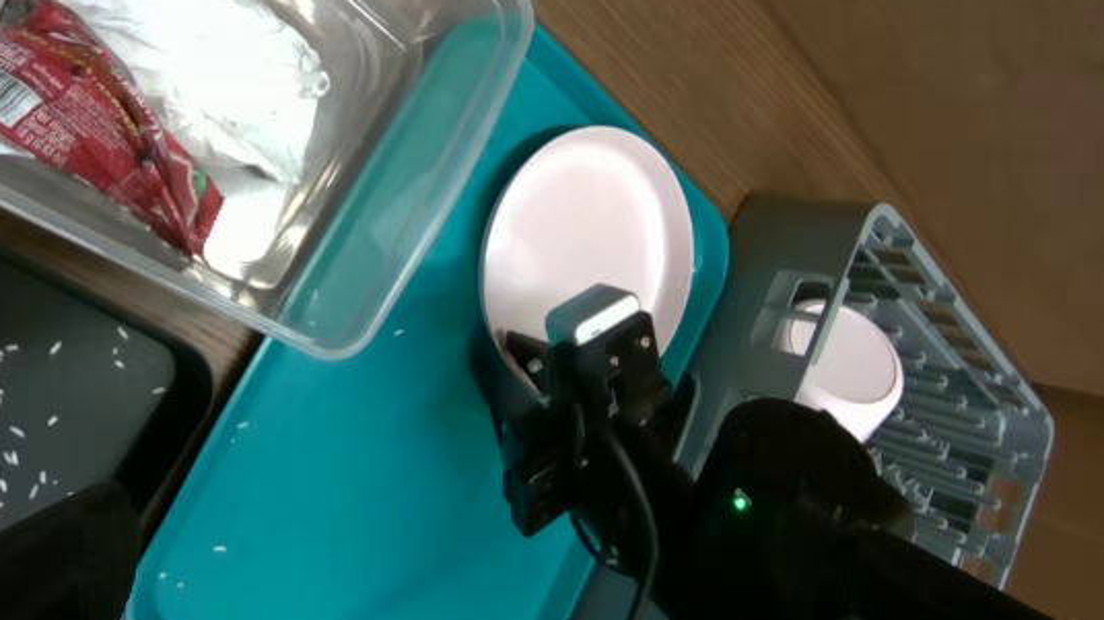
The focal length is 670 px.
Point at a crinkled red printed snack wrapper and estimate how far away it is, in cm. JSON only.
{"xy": [33, 75], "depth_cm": 24.4}
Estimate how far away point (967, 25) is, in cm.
47.3
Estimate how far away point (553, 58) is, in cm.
41.7
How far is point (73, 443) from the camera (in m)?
0.313
